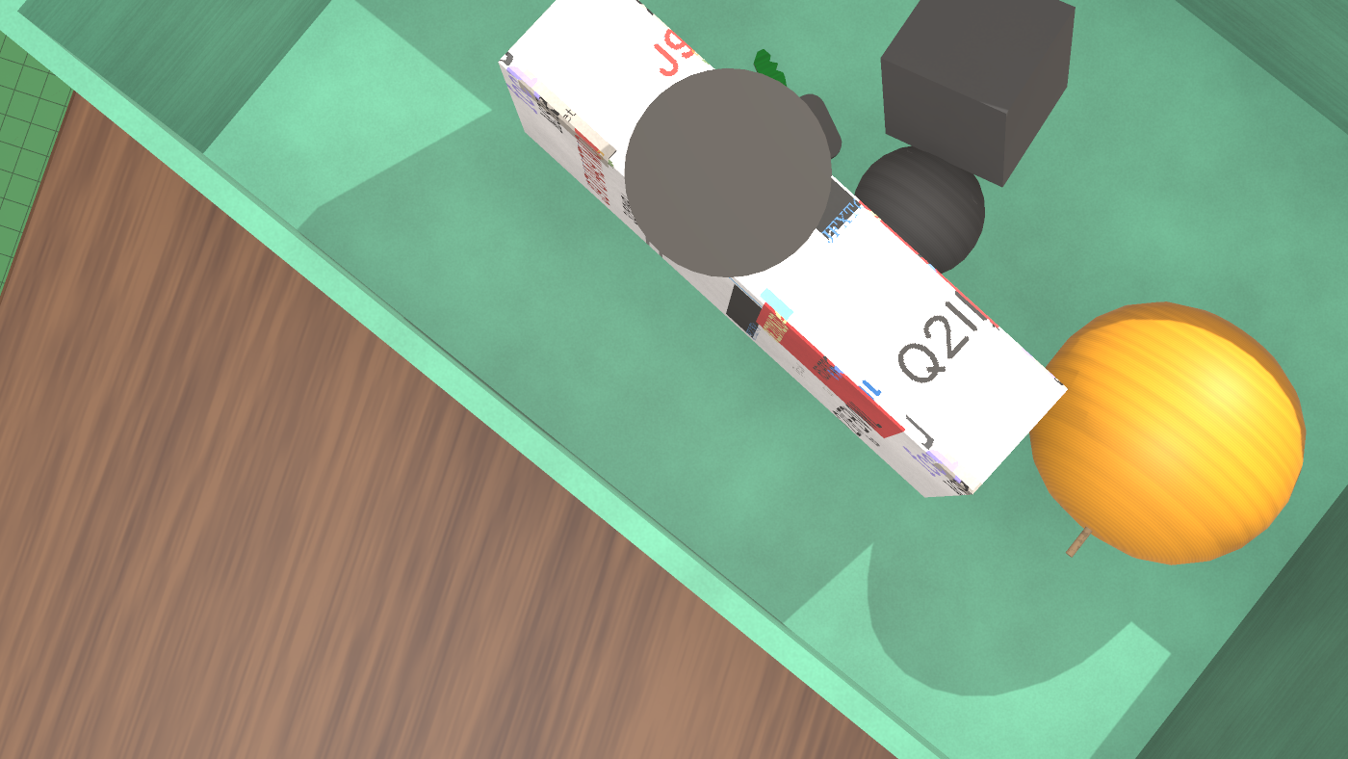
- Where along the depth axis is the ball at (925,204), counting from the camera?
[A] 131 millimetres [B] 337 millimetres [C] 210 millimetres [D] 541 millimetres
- D
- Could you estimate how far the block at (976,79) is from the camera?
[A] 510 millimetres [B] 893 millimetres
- A
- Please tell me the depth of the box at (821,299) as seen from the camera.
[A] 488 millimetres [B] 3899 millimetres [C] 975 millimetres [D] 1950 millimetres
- A
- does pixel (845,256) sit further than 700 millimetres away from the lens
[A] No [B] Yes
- A
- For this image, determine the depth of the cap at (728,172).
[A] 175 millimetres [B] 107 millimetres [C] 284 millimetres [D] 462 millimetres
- D
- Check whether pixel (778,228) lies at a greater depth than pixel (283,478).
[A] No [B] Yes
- A
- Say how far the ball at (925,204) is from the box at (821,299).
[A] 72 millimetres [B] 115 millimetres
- A
